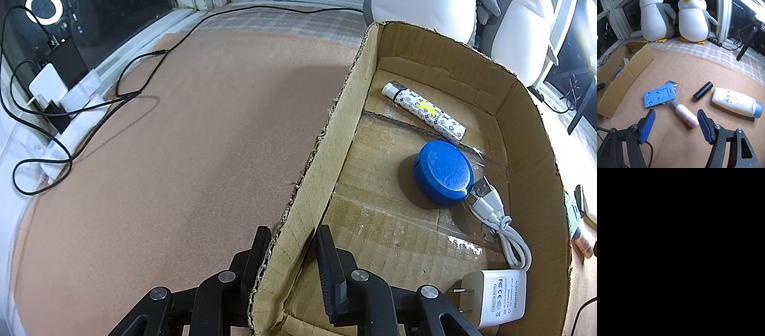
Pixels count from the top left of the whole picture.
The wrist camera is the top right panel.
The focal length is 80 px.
> Camera-to-tan felt-covered desk at pixel <688, 69> range? Round it. Write numbers in words.
twenty-two centimetres
> Estimate depth: the pale checked cloth at pixel <733, 56>. Round it. Write numbers in words.
twenty-four centimetres
> Which has the larger depth value, the spot at <667, 94> or the spot at <737, 71>?
the spot at <737, 71>
> ok so the spot at <655, 137> and the spot at <681, 41>, which one is further away from the camera in this shot
the spot at <681, 41>
> How far back from the lens is the spot at <721, 73>? Round it. Write numbers in words.
twenty centimetres
> Now find how far the tan felt-covered desk at pixel <688, 69> is from the pale checked cloth at pixel <733, 56>. Round it. Write numbers in words.
nineteen centimetres
> Depth ordering question: the spot at <619, 35> in front of the spot at <649, 108> relative to the camera?
no
> The spot at <649, 108> and the spot at <619, 35>: distance? Round it. Write numbers in words.
seventy-two centimetres
